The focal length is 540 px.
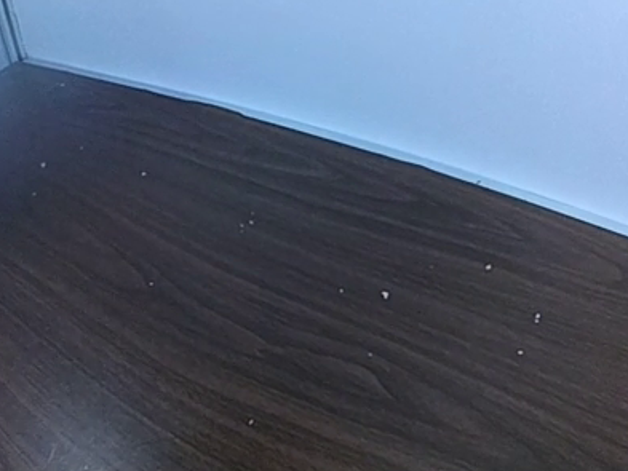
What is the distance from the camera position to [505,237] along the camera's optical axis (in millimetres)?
431

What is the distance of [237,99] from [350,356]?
382 millimetres

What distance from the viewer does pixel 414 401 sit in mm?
325

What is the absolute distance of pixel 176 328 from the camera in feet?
1.248

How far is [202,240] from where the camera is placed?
0.449m

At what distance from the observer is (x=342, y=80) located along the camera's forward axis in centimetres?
53.8

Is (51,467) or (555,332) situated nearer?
(51,467)

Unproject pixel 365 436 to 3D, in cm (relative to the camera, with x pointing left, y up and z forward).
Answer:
(-2.9, -12.1, 30.9)

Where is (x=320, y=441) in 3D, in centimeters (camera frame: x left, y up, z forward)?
(-0.2, -12.3, 31.0)

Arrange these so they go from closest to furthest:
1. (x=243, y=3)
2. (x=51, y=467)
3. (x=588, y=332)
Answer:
1. (x=51, y=467)
2. (x=588, y=332)
3. (x=243, y=3)

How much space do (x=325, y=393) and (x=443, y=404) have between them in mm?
75

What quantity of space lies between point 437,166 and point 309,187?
0.417ft

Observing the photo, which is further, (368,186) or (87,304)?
(368,186)

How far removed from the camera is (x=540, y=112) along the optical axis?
43.9 cm

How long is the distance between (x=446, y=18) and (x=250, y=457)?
1.242 feet

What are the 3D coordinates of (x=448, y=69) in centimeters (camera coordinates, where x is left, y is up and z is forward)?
(-11.8, 15.2, 46.6)

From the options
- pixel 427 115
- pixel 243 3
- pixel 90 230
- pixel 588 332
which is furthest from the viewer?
pixel 243 3

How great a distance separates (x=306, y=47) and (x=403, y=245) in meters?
0.241

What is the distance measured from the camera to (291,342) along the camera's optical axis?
1.200 feet

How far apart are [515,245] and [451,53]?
180mm

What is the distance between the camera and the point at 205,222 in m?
0.465

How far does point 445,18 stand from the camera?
1.435ft

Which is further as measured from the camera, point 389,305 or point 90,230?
point 90,230
